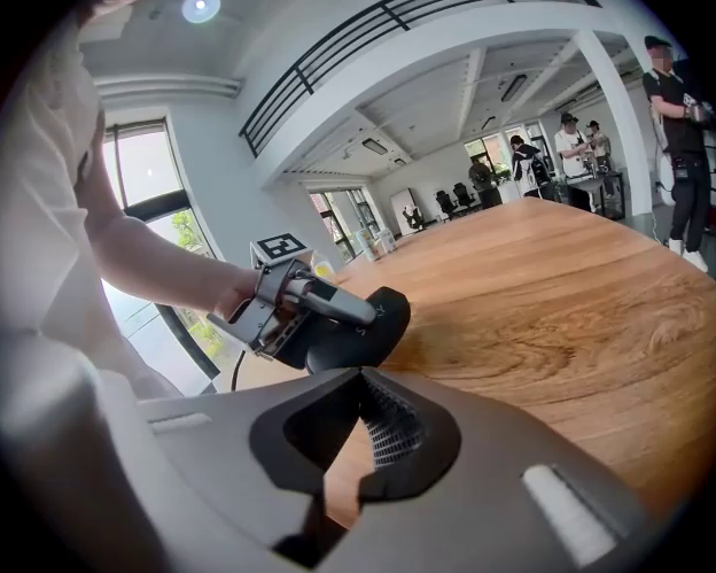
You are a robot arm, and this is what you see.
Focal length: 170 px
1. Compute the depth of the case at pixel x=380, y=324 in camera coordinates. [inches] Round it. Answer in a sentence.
It's about 7 inches away.
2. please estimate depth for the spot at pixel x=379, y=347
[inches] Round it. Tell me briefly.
7 inches from the camera.
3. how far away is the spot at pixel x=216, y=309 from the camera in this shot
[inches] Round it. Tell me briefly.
7 inches.
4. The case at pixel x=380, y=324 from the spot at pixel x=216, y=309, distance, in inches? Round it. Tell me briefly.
Looks like 7 inches.
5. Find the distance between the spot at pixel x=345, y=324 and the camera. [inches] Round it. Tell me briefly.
7 inches.
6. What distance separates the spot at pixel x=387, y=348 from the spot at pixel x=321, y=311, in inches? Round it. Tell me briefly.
3 inches
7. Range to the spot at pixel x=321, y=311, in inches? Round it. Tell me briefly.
7 inches.
